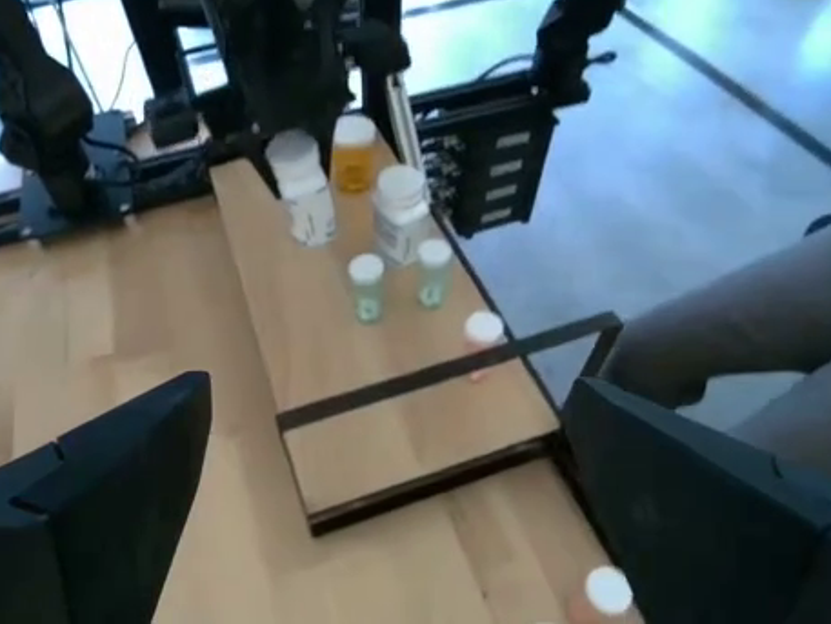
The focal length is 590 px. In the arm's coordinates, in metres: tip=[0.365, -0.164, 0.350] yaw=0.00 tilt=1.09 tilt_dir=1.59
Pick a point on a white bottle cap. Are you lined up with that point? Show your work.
White bottle cap: pixel (610, 590)
Where the gripper would land if it went straight down: below the image
Error right in the image ≈ 0.140 m
Error up in the image ≈ 0.047 m
Image right, in the arm's axes = (cos(yaw), sin(yaw)) = (cos(0.00), sin(0.00)) = (1.000, 0.000)
Image up, in the arm's axes = (-sin(yaw), cos(yaw)) = (0.000, 1.000)
Move = error right × image right + error up × image up = 0.140 × (1.000, 0.000) + 0.047 × (0.000, 1.000) = (0.140, 0.047) m
New position = tip + move = (0.365, -0.164) + (0.140, 0.047) = (0.505, -0.117) m
Length of the move = √(0.140² + 0.047²) = 0.148 m
Lined up (within 0.02 m)? 0.148 ≥ 0.02, so no
